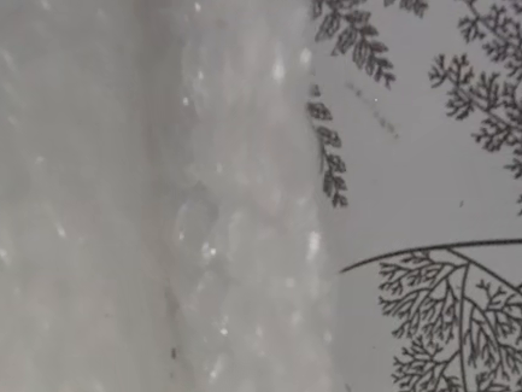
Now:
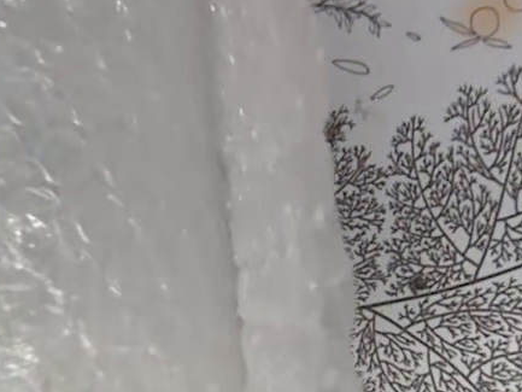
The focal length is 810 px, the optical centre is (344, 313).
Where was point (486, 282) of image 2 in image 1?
out of view
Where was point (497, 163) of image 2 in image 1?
out of view
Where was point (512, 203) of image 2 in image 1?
out of view
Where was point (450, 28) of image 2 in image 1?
out of view
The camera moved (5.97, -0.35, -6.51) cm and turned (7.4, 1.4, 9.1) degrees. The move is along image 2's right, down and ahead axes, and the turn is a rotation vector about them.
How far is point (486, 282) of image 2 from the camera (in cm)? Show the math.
In image 1: out of view, so can't triangulate
Depth ≈ 19.6 cm
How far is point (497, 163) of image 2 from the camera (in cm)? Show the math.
In image 1: out of view, so can't triangulate
Depth ≈ 19.4 cm
